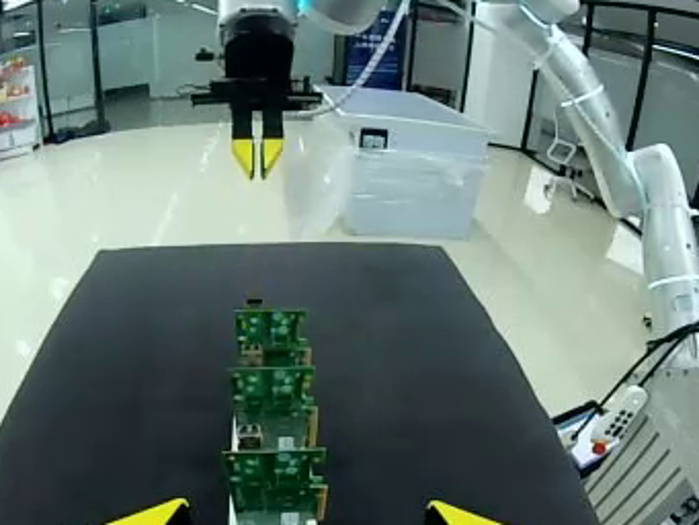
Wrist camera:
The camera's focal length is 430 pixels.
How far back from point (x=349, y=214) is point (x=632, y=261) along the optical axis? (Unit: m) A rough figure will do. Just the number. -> 0.6
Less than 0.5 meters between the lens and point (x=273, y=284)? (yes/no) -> No
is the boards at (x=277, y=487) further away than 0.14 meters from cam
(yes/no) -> Yes
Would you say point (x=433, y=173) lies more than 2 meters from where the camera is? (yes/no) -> Yes
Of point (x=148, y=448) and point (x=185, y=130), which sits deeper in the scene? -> point (x=185, y=130)
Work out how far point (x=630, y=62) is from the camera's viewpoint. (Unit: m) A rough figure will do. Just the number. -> 3.6
